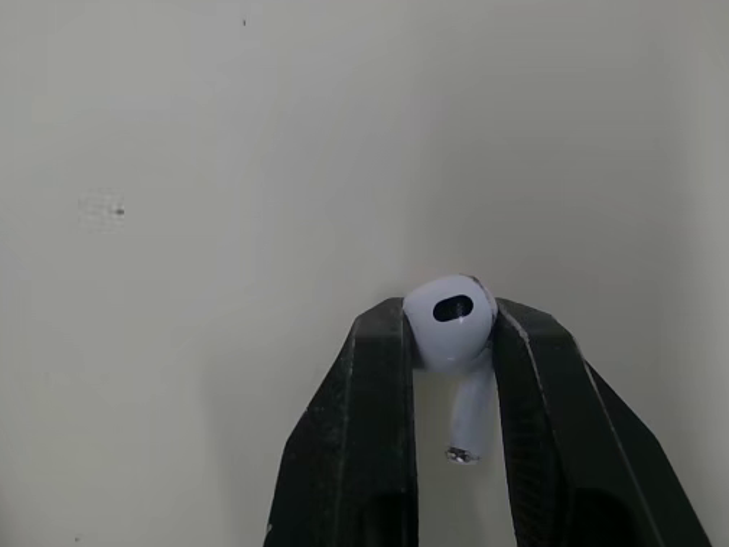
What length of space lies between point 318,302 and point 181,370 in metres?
0.03

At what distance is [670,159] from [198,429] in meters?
0.10

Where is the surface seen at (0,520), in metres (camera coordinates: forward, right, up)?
(0.108, -0.066, -0.045)

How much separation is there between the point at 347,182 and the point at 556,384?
0.05 metres

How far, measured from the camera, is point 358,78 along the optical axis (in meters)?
0.10

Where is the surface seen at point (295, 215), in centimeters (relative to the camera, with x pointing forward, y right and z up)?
(10.1, -1.2, 1.0)

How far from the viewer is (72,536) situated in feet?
0.35

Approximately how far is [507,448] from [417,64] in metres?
0.07

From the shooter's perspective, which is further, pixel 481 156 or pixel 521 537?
pixel 481 156

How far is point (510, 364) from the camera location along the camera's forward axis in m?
0.08

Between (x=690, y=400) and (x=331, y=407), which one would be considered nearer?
(x=331, y=407)

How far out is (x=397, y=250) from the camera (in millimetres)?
101

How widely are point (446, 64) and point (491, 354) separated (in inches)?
2.04

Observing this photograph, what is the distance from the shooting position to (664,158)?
0.10 metres

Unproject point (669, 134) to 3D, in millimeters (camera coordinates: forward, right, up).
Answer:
(102, 57, 26)

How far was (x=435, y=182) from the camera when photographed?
0.330ft

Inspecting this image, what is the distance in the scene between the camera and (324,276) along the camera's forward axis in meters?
0.10

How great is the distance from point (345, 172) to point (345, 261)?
16 millimetres

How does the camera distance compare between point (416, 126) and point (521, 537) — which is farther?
point (416, 126)

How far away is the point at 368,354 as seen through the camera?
77 millimetres

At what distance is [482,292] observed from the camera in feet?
0.30
